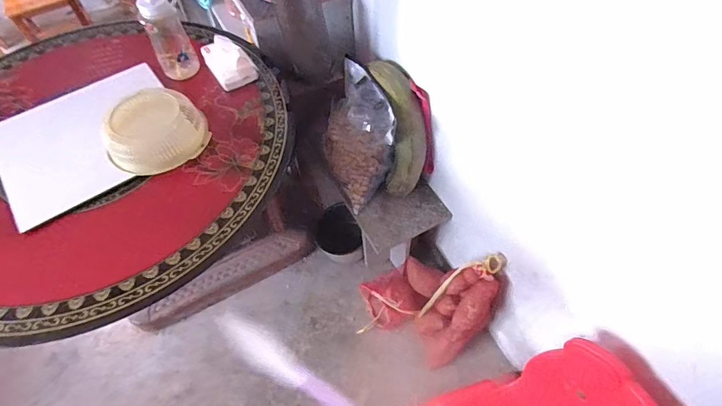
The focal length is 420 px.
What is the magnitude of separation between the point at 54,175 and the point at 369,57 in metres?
0.871

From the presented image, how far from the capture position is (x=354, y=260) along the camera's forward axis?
4.791ft

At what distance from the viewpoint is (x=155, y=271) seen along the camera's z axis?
2.712 ft

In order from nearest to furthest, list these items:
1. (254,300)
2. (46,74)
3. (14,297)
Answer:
(14,297), (46,74), (254,300)

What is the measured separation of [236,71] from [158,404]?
971 mm

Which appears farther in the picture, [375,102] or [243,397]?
[243,397]

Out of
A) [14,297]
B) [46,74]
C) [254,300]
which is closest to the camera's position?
[14,297]

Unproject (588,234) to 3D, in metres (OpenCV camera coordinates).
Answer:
(0.503, 0.068, 0.913)

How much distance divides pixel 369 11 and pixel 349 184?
0.484m

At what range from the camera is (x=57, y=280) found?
93.2 centimetres

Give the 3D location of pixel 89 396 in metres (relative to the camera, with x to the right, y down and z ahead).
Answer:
(-0.813, 0.580, 1.272)

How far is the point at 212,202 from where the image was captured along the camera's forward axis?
38.76 inches

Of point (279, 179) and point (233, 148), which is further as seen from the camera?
point (279, 179)

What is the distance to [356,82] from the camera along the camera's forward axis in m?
1.161

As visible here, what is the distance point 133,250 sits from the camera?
978 mm

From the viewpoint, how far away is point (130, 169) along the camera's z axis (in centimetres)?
95.8

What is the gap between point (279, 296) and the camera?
1.451 m

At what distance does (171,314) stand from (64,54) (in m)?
0.819

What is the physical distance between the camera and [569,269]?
0.948 meters

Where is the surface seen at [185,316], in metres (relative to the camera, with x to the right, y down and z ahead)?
(-0.566, 0.367, 1.366)

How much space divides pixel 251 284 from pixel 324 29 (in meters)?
0.868

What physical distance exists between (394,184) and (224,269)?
2.095 feet

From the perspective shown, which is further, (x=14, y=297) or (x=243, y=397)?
(x=243, y=397)
